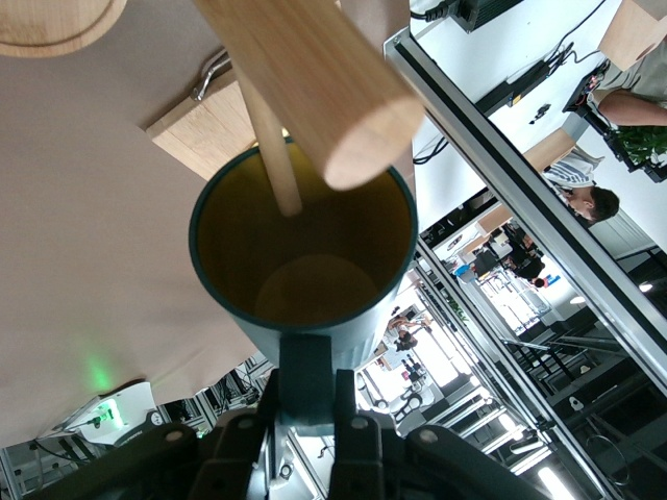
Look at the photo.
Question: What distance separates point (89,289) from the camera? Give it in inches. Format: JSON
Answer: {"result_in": 23.5}

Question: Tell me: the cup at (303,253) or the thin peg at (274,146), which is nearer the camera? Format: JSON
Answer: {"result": "thin peg"}

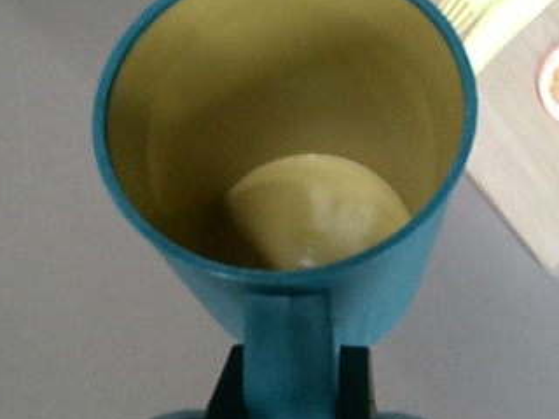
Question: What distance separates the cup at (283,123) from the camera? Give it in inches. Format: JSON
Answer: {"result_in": 8.0}

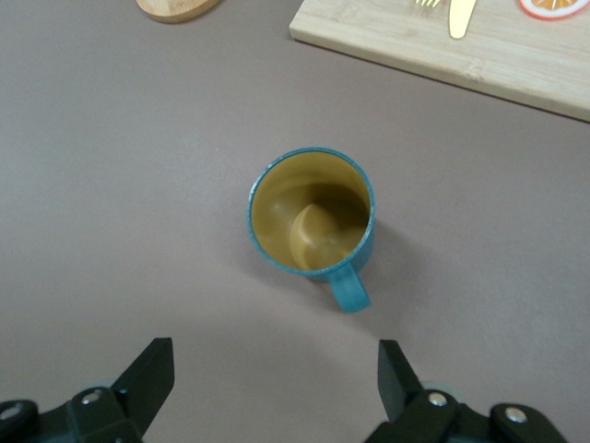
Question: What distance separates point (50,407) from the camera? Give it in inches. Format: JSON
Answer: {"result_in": 13.2}

